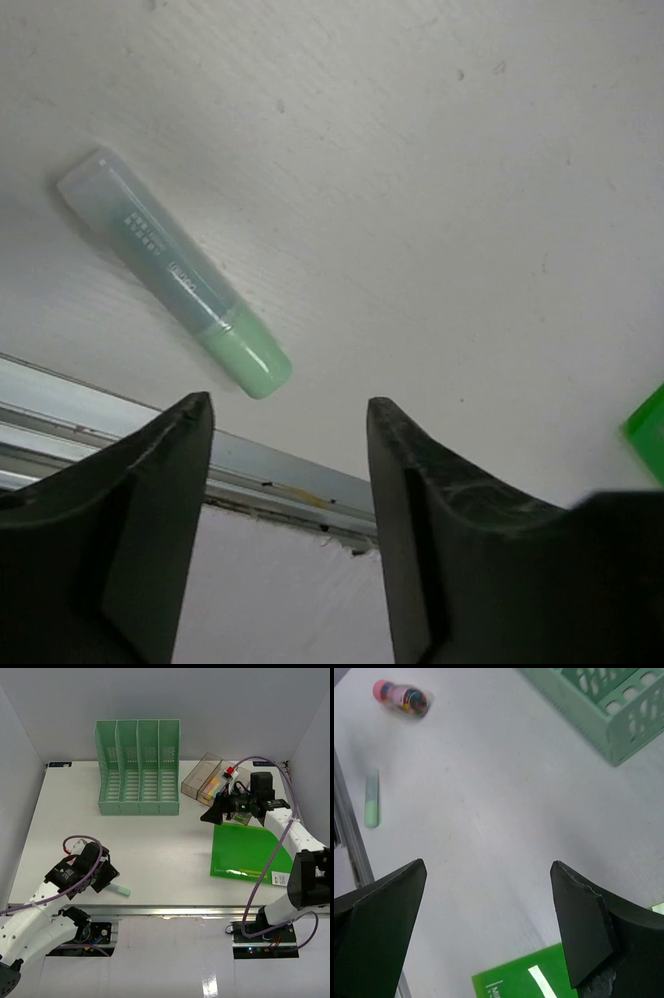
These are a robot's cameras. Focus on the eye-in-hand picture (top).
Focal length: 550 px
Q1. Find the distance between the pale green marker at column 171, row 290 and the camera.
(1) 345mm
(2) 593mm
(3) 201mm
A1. 3

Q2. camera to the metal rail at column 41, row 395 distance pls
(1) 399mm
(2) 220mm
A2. 2

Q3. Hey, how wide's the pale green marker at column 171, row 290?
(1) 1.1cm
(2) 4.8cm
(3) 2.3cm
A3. 3

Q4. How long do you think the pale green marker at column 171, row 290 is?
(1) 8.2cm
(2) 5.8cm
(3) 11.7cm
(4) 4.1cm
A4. 3

